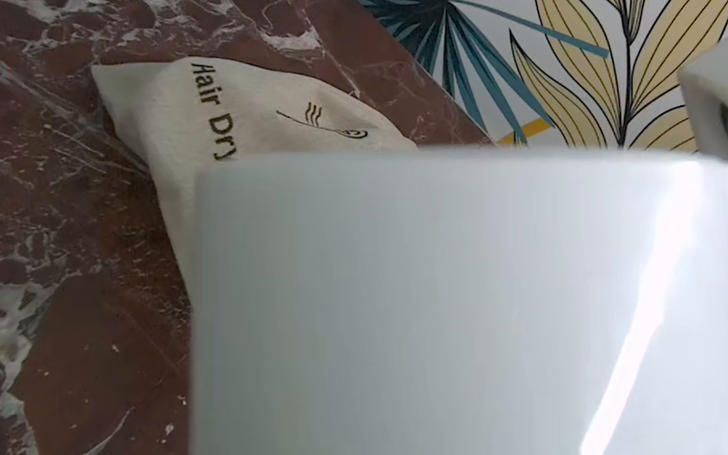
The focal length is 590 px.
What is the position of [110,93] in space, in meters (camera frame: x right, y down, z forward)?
(-0.160, -0.085, 0.415)

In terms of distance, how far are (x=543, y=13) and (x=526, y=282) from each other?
2.082ft

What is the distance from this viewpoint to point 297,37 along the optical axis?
0.57 metres

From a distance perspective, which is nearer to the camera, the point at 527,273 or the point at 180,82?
the point at 527,273

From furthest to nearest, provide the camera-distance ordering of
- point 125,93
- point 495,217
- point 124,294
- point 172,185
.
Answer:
point 125,93
point 124,294
point 172,185
point 495,217

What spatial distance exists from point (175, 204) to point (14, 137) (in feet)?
0.40

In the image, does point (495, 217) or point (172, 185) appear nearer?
point (495, 217)

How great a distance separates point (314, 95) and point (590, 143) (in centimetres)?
37.5

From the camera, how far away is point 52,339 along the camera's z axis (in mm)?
355

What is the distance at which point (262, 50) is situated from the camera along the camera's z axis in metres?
0.54

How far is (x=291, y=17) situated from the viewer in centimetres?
58.2

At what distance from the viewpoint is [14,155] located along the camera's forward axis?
39.1cm

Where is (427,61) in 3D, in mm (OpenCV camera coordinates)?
(83, -198, 727)

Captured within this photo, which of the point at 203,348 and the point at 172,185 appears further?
the point at 172,185

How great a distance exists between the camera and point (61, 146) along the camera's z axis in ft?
1.34

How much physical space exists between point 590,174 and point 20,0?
489mm

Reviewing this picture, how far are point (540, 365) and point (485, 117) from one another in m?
0.70

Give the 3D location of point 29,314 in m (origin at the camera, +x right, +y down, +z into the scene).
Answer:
(-0.170, 0.039, 0.355)

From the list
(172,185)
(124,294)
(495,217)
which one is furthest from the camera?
(124,294)

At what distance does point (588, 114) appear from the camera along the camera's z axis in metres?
0.65

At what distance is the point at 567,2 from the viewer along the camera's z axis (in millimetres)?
594

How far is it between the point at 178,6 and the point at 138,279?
0.24 meters

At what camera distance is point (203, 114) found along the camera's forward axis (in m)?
0.38
